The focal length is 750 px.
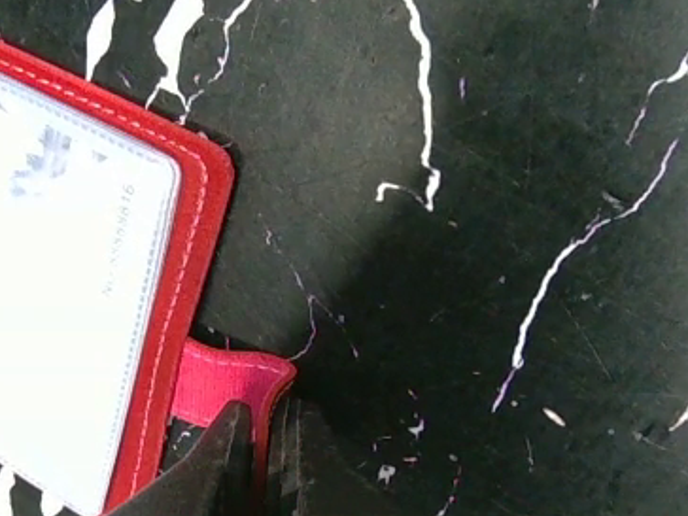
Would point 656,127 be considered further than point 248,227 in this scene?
No

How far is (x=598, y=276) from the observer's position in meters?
0.120

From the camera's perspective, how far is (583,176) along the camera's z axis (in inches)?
4.57

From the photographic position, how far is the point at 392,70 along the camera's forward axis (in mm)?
121

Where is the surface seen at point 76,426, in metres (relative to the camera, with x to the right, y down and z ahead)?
(-0.060, 0.038, 0.161)

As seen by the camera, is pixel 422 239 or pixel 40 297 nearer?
pixel 422 239

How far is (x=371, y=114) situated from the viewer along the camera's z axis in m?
0.124

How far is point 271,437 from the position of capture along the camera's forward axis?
142 millimetres

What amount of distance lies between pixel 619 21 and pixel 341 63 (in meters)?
0.041

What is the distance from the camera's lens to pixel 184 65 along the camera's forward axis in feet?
0.434

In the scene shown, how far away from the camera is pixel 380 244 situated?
13.1 cm

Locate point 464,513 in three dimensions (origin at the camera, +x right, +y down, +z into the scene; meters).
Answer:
(0.024, 0.050, 0.144)

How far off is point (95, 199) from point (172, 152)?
0.019m

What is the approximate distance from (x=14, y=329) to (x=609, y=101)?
0.124 metres

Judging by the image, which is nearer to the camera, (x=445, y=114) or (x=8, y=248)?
(x=445, y=114)

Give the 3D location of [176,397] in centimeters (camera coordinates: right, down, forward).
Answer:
(-3.5, 3.0, 15.4)

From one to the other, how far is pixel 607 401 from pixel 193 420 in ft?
0.271

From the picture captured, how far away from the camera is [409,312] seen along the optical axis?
0.133 metres

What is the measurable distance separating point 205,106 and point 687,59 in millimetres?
77

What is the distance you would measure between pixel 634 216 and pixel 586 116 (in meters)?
0.017

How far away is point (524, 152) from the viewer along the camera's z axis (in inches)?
4.64
